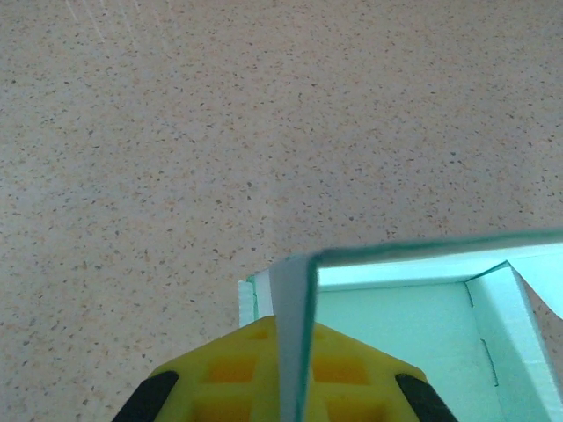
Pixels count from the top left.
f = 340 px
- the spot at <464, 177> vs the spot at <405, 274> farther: the spot at <464, 177>
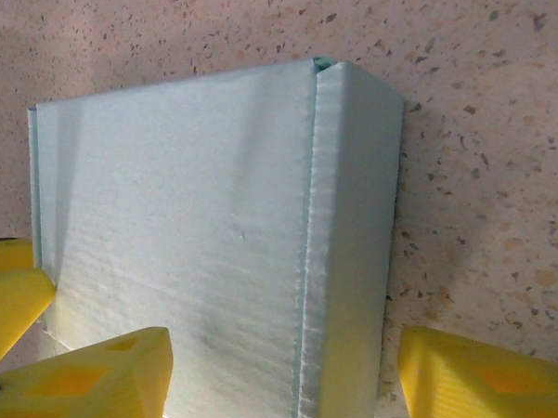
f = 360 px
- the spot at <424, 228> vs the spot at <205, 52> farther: the spot at <205, 52>
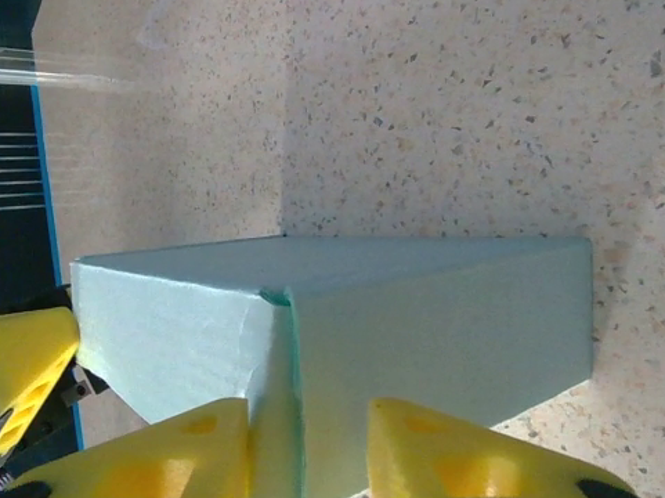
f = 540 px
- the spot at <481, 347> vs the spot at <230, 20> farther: the spot at <230, 20>
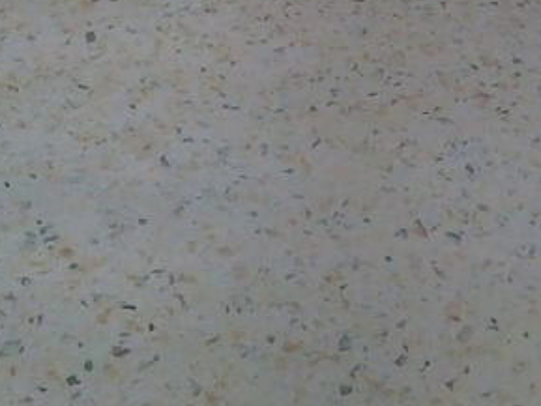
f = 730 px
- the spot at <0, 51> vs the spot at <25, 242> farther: the spot at <0, 51>
